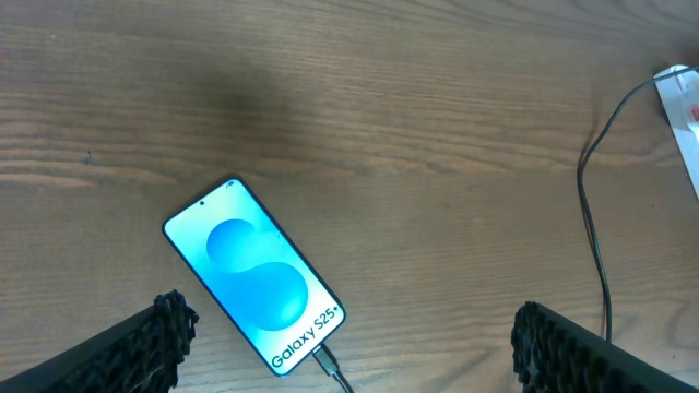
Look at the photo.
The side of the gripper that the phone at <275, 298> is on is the left.
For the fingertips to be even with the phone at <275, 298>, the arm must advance 0.15 meters.
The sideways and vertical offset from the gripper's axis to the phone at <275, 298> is 0.06 meters left and 0.13 meters down.
